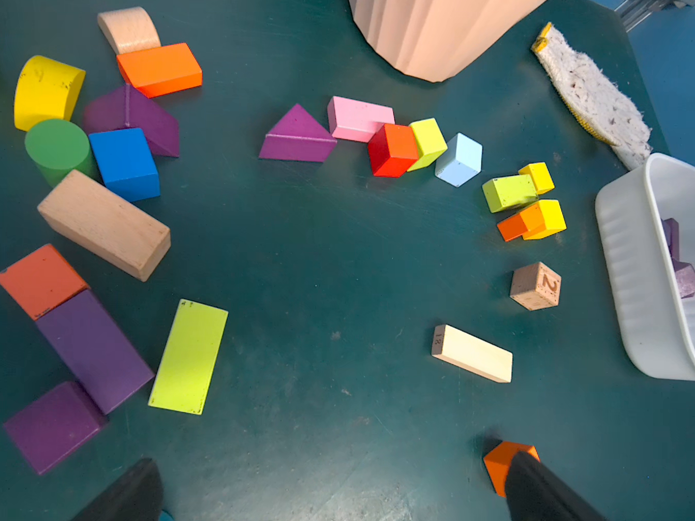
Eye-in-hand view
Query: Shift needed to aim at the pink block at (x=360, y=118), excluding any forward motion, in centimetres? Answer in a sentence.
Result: Translate 2.6cm right and 5.9cm up.
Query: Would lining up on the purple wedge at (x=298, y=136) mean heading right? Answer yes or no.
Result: No.
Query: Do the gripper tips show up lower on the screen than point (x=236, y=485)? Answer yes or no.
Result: No.
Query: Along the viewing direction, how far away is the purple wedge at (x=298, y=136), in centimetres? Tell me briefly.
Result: Around 25.8cm.
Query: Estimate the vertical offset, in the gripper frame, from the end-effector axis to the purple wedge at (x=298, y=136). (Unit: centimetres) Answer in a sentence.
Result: That's 5.2cm up, gripper frame.
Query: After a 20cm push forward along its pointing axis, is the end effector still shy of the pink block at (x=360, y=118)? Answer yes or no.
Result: Yes.
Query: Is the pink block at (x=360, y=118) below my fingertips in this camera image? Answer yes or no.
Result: No.
